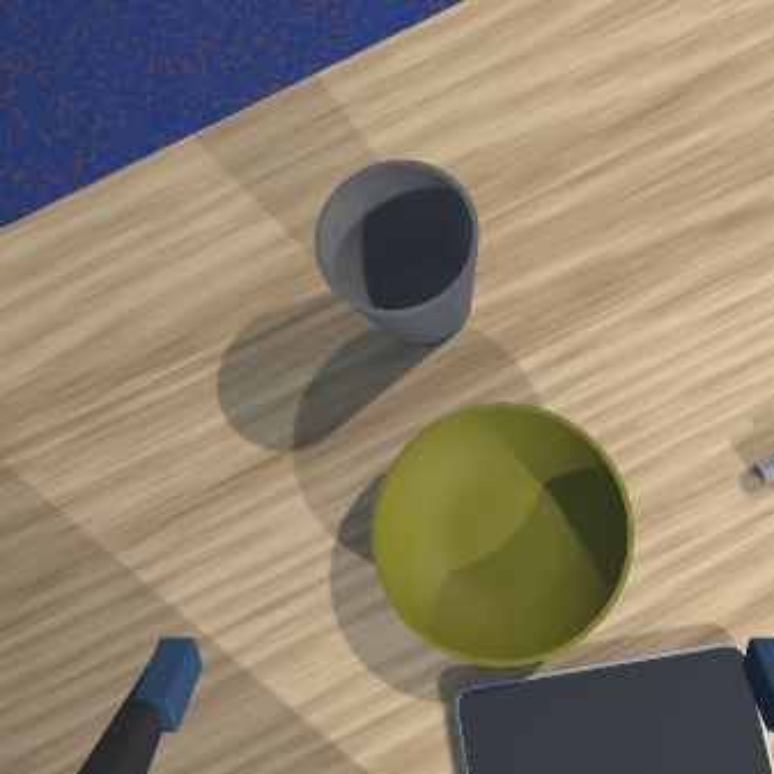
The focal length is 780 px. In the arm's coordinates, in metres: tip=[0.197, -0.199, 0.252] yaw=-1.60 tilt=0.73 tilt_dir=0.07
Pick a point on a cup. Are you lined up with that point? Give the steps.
Cup: at (403, 249)
Where the gripper would land, going straight down: (518, 608)
Offset right in the image ≈ -0.063 m
Offset up in the image ≈ 0.198 m
Image right, in the arm's axes = (cos(yaw), sin(yaw)) = (cos(-1.60), sin(-1.60)) = (-0.029, -1.000)
Image up, in the arm's axes = (-sin(yaw), cos(yaw)) = (1.000, -0.029)
Move = offset right × image right + offset up × image up = -0.063 × (-0.029, -1.000) + 0.198 × (1.000, -0.029) = (0.200, 0.057) m
New position = tip + move = (0.197, -0.199) + (0.200, 0.057) = (0.397, -0.142) m
Length of the move = √(0.200² + 0.057²) = 0.208 m
Lined up (within 0.02 m)? 0.208 ≥ 0.02, so no
